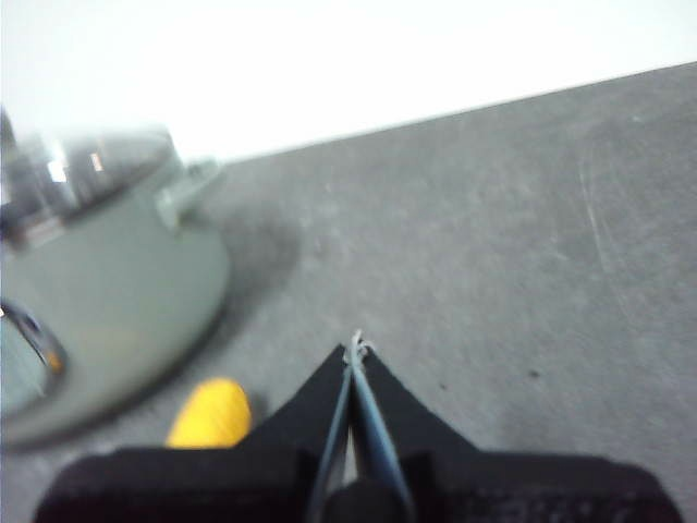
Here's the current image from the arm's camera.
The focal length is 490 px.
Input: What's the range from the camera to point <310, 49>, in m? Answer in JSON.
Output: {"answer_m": 0.686}
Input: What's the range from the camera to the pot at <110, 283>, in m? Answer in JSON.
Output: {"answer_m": 0.300}
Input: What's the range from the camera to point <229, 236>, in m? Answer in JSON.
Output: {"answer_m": 0.548}
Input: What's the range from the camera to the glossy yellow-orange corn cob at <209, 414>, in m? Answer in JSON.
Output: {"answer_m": 0.272}
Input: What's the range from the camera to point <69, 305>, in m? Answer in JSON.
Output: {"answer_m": 0.288}
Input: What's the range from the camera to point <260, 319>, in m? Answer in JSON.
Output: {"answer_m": 0.396}
